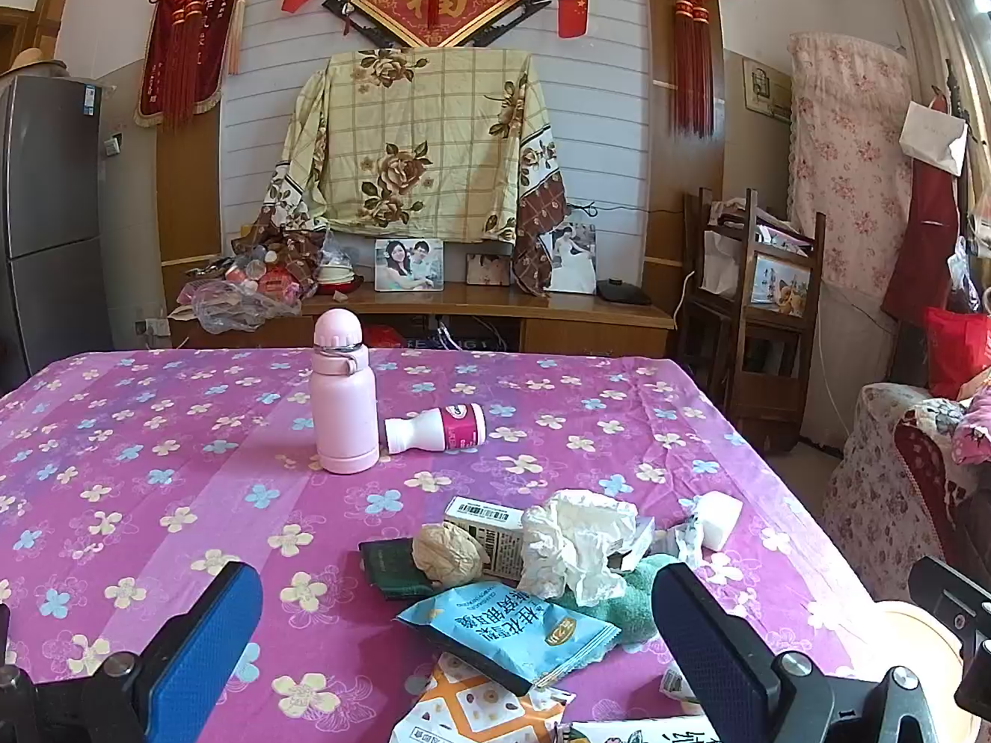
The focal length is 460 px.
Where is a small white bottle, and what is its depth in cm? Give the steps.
Location: (440, 429)
Edge pixels: (386, 436), (485, 423)
Size in the image = √((485 − 386)² + (436 − 423)²) = 100 px
Actual size ≈ 10.9 cm
Distance = focal length × actual size / size in the image = 460 × 10.9 / 100 = 50.1 cm
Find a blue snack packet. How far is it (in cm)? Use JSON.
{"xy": [511, 634], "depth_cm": 25.4}
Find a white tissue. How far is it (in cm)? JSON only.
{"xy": [573, 534], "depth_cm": 29.5}
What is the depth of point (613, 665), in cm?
27.1
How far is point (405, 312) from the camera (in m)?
1.481
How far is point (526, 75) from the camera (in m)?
1.239
